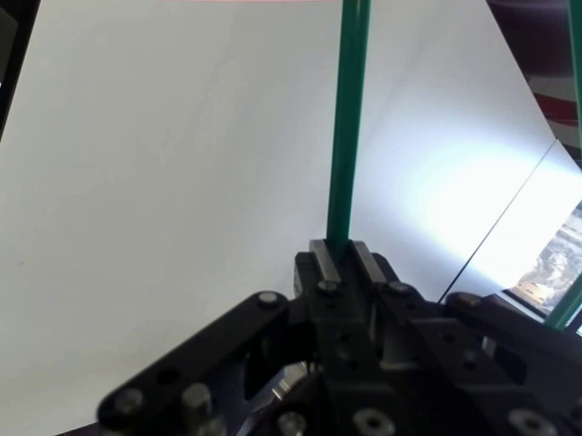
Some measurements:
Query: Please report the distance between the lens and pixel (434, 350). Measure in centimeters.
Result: Roughly 9.3 cm
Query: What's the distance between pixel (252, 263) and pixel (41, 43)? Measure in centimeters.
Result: Roughly 39.4 cm
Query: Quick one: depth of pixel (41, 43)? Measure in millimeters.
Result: Roughly 271 mm
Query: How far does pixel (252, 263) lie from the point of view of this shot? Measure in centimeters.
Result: Roughly 59.9 cm
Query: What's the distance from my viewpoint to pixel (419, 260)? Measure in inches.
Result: Roughly 44.4 in
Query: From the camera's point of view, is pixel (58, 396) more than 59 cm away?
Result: No
